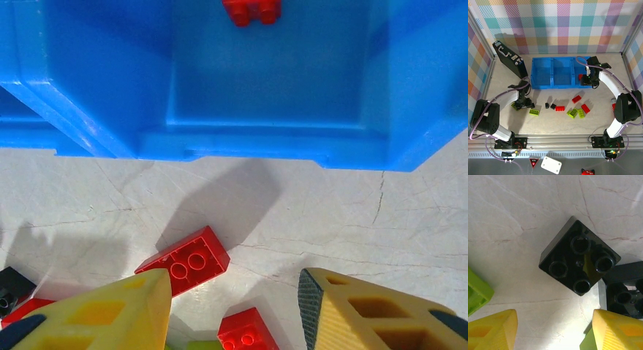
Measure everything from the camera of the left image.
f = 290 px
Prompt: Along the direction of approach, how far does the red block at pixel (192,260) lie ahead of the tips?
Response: 9.0 cm

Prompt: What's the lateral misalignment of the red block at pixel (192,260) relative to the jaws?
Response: left 3.0 cm

